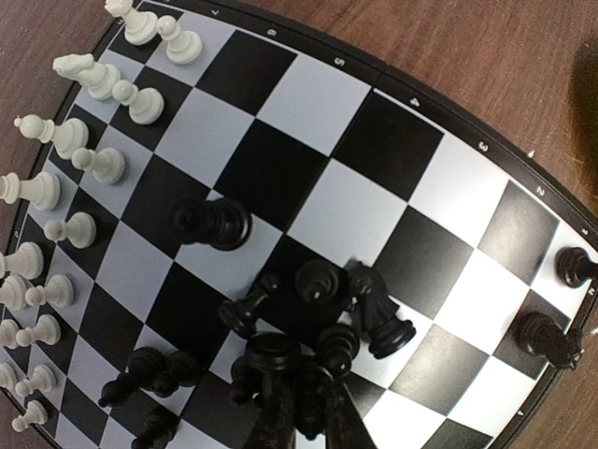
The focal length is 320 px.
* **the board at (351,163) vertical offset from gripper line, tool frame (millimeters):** up by 64
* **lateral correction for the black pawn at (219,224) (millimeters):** left by 27
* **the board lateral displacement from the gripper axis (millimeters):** right by 14
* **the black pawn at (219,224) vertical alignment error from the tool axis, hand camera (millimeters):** up by 52
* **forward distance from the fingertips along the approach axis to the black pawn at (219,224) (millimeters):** 21
